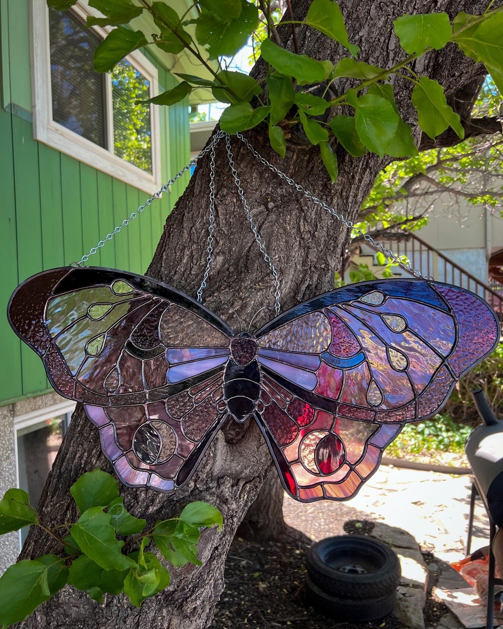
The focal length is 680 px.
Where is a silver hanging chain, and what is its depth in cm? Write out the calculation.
Location: (333, 212)
Endpoints: (235, 133), (431, 279)
Apparent size = sqrt((431 - 235)^2 + (279 - 133)^2) = 244 px
Physical size: about 33.5 cm
Depth = focal length * physical size / apparent size = 680 * 33.5 / 244 = 93.4 cm
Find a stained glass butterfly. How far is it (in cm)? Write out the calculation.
Location: (261, 377)
Endpoints: (15, 331), (487, 354)
Apparent size = sqrt((487 - 15)^2 + (354 - 331)^2) = 473 px
Physical size: about 59.2 cm
Depth = focal length * physical size / apparent size = 680 * 59.2 / 473 = 85.1 cm
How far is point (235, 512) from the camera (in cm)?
93.2
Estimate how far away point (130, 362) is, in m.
0.860
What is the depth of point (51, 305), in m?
0.844
